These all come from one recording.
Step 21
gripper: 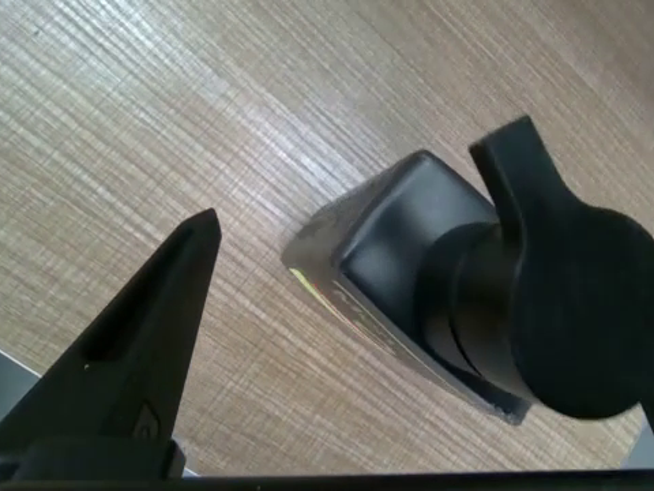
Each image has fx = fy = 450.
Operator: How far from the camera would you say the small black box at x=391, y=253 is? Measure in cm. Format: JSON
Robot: {"result_cm": 7.7}
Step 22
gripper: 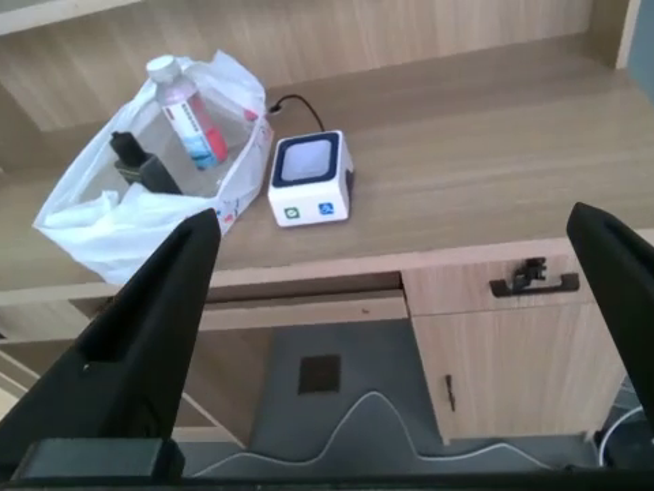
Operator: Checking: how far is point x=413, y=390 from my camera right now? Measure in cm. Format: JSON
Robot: {"result_cm": 108.0}
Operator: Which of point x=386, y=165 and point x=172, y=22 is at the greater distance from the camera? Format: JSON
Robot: {"result": "point x=172, y=22"}
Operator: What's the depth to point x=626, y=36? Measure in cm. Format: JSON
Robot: {"result_cm": 61.1}
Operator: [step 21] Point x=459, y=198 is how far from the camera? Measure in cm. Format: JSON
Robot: {"result_cm": 7.8}
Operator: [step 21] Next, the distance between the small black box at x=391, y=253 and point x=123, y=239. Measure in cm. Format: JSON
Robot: {"result_cm": 12.5}
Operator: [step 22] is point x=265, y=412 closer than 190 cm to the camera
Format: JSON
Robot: {"result": true}
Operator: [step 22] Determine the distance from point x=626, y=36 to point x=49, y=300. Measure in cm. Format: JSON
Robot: {"result_cm": 92.3}
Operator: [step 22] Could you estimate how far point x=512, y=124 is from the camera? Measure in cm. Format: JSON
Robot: {"result_cm": 61.0}
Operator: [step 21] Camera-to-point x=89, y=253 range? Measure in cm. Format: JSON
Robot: {"result_cm": 16.5}
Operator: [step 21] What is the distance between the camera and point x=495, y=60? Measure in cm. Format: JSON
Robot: {"result_cm": 19.8}
